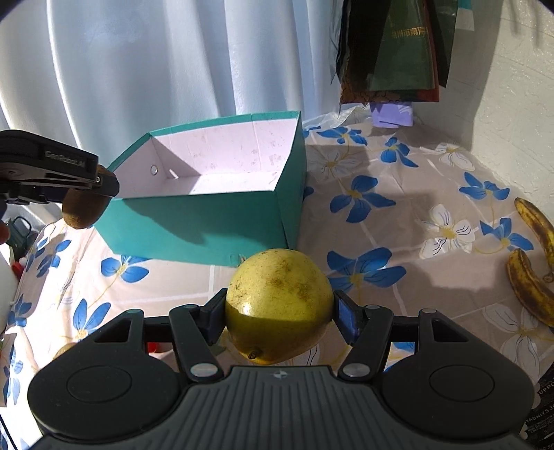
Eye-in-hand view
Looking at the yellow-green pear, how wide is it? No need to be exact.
about 5 cm
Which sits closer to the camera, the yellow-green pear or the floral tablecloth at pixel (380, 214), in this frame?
the yellow-green pear
